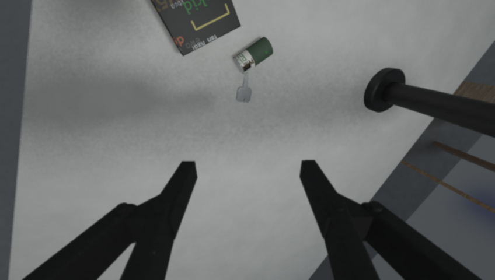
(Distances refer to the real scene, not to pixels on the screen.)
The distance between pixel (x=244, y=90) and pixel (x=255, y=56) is 5.6 centimeters.
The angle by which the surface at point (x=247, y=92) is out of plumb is 90°.
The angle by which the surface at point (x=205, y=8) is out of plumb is 90°.
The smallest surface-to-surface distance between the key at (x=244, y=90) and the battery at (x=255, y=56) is 0.8 centimeters.
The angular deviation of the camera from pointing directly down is 35°.
